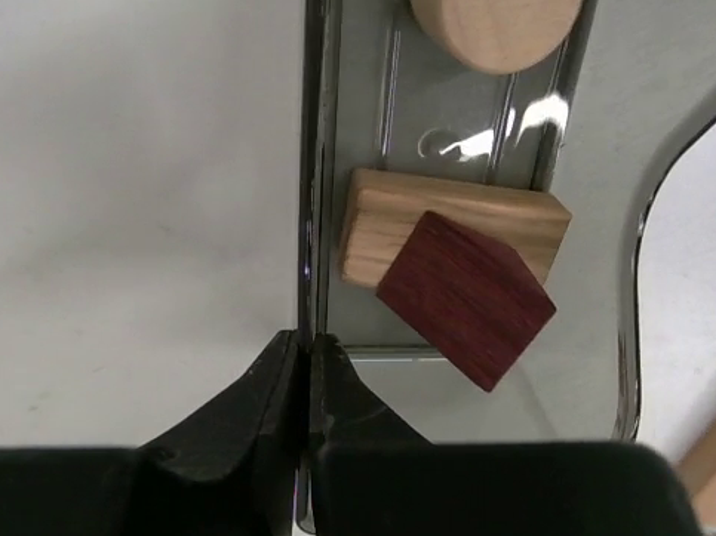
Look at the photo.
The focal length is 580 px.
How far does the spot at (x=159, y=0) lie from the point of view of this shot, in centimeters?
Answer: Approximately 13.8 cm
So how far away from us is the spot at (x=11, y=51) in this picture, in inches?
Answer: Approximately 5.5 in
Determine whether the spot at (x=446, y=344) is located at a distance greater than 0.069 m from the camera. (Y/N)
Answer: Y
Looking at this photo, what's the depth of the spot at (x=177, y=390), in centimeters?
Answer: Approximately 20.1 cm
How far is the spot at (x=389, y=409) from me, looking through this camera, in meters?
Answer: Approximately 0.093 m
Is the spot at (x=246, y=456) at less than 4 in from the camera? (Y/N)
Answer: Y
